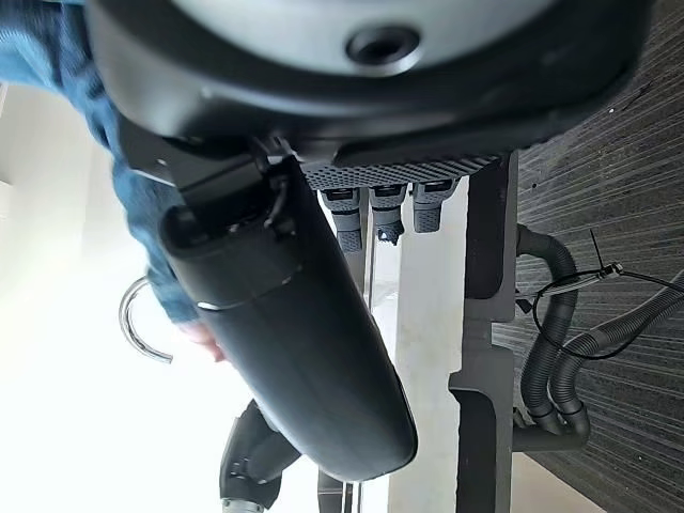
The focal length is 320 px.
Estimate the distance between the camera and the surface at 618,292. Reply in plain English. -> It's about 80 centimeters away.
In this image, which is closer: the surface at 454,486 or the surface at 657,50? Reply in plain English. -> Should be the surface at 454,486.
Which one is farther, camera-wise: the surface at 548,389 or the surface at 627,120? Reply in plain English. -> Farther: the surface at 627,120
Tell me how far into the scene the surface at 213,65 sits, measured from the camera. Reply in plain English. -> That's 4 centimeters.
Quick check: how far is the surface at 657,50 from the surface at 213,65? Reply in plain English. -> Approximately 113 centimeters.
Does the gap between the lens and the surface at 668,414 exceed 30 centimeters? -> yes
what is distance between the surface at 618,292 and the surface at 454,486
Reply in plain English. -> The distance is about 79 centimeters.
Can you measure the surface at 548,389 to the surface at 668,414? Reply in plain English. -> 37 centimeters or so.
